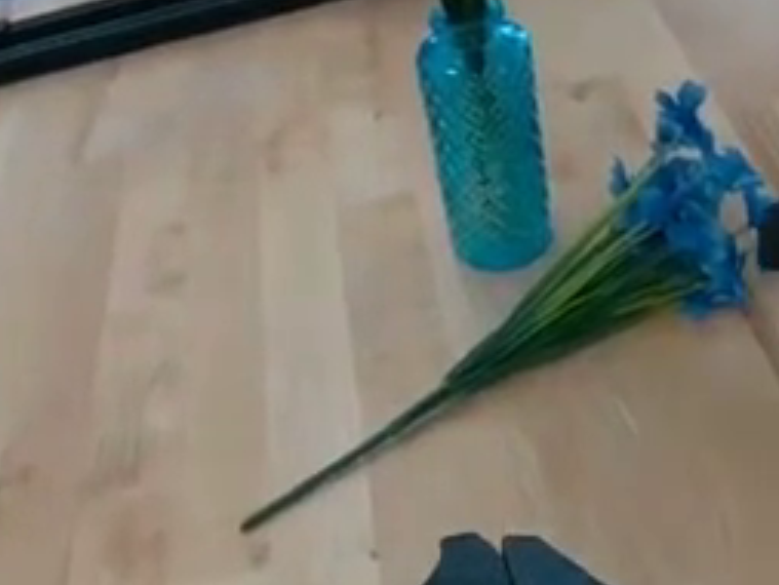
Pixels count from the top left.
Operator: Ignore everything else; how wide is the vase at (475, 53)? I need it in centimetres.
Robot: 5.5
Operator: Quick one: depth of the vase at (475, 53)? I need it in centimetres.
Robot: 46.4
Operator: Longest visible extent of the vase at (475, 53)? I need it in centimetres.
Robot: 13.1
